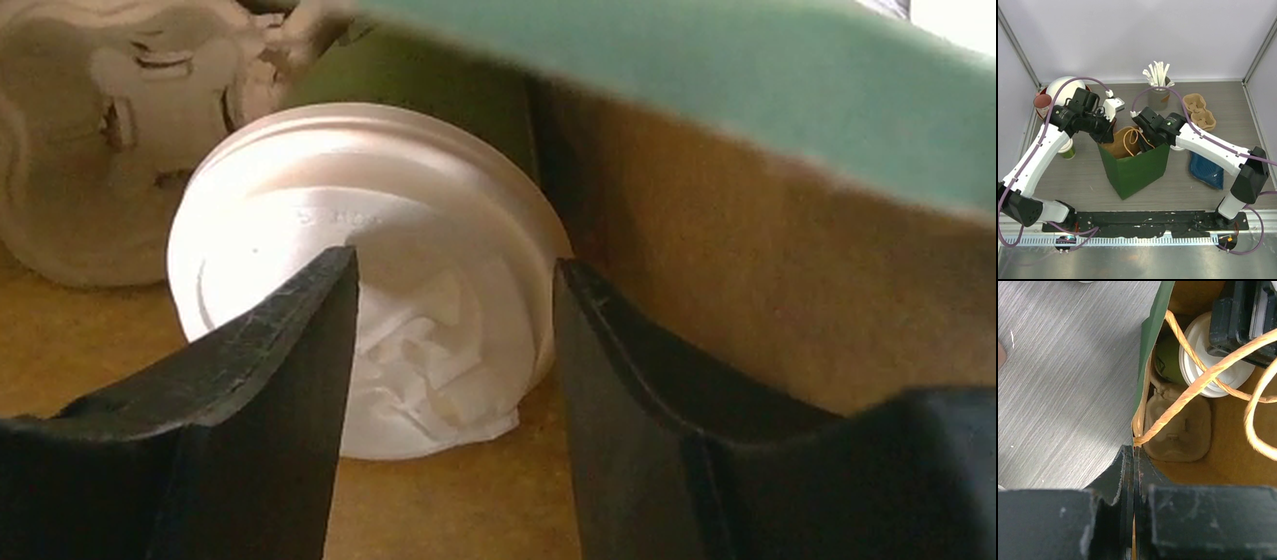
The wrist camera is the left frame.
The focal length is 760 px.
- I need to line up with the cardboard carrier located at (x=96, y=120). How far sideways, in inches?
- left by 5.4 inches
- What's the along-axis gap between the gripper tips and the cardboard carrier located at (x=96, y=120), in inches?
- ~4.6 inches
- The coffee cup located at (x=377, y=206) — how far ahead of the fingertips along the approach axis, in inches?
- ~0.3 inches
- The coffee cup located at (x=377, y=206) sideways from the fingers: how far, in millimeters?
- left by 14 millimeters
